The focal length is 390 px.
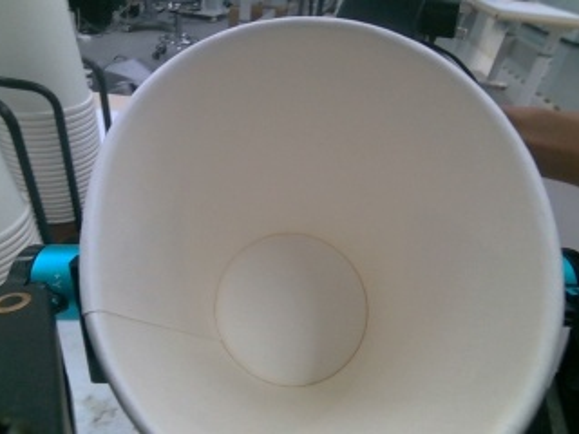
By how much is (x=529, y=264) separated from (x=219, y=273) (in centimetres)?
7.8

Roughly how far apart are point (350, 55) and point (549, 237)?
5.2 centimetres

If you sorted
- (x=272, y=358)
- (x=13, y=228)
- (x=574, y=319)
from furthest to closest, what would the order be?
(x=13, y=228), (x=272, y=358), (x=574, y=319)

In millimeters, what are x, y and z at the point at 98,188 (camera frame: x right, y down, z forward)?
(-34, -5, 68)

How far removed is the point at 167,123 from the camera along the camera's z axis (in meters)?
0.080

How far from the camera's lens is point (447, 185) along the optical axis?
8.7 centimetres

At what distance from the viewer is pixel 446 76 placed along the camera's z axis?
3.18 inches

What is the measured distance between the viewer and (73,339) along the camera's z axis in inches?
9.49

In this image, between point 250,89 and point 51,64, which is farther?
point 51,64

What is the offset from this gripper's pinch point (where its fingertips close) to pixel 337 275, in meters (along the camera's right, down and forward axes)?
(0.015, 0.011, 0.009)

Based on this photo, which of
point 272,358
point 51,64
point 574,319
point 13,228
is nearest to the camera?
point 574,319

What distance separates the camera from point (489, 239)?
8.2 cm

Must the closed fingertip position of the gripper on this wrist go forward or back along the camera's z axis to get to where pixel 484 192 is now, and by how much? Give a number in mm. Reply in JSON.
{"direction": "back", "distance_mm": 32}

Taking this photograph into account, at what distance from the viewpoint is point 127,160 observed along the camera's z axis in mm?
73

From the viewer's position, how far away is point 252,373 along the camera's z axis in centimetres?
10.8

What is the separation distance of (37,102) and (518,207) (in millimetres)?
286

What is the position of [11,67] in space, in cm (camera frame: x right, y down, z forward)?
(-18.0, -9.7, 23.8)

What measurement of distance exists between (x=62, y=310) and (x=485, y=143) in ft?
0.297

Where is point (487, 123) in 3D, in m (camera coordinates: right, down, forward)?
(0.038, -0.018, 0.079)

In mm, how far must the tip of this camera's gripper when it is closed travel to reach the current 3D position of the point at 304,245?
14

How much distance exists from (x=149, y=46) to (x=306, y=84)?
3482 mm

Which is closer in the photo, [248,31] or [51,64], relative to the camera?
[248,31]

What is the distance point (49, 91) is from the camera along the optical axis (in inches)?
9.58

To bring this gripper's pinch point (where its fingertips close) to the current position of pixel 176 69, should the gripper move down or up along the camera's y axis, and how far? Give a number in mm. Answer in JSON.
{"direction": "up", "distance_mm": 37}

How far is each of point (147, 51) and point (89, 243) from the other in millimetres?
3330

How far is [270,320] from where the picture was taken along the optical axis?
11.6cm

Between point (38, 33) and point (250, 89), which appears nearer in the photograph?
point (250, 89)
